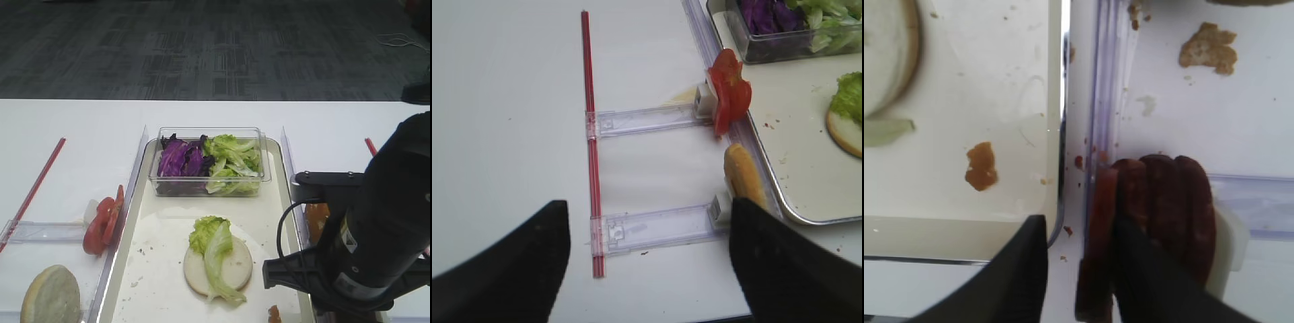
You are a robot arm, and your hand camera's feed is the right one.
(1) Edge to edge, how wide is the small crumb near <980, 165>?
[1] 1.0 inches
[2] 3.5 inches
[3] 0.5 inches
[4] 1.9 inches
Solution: [3] 0.5 inches
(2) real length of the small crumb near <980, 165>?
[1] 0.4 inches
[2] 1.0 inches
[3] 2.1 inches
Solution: [2] 1.0 inches
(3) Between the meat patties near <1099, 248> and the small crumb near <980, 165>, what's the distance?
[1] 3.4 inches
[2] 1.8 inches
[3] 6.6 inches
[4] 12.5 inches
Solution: [1] 3.4 inches
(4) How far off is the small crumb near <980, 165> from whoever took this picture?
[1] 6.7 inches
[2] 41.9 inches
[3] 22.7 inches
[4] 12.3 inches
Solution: [1] 6.7 inches
